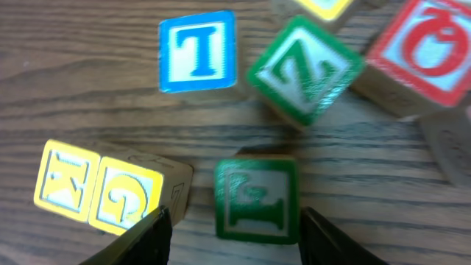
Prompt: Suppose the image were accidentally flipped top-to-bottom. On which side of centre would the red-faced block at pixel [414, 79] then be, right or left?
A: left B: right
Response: B

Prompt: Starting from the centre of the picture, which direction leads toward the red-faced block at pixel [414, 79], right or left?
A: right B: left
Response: A

